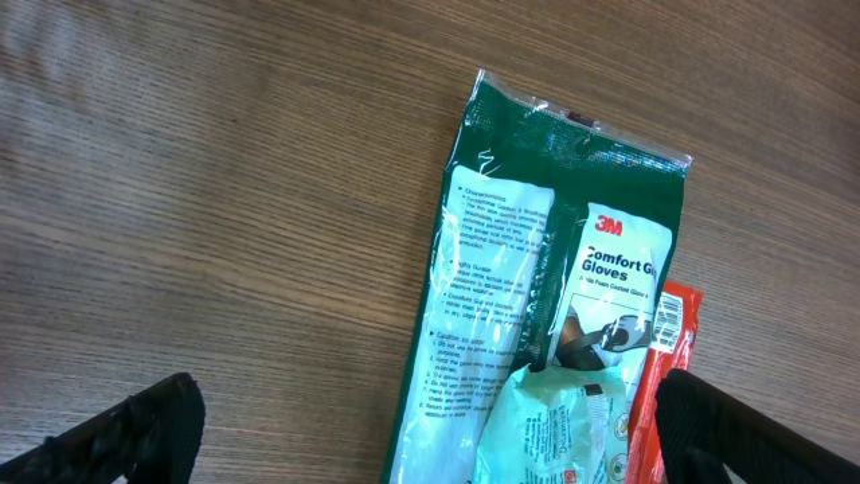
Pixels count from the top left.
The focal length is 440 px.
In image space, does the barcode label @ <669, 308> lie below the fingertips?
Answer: No.
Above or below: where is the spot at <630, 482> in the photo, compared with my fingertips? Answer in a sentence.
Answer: In the photo, the spot at <630, 482> is below the fingertips.
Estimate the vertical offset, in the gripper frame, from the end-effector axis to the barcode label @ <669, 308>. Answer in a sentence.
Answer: It's 6.5 cm down.
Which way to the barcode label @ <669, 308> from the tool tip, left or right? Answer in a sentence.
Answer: For the barcode label @ <669, 308>, it's right.
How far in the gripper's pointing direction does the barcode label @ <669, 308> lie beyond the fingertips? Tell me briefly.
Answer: 12.8 cm forward.
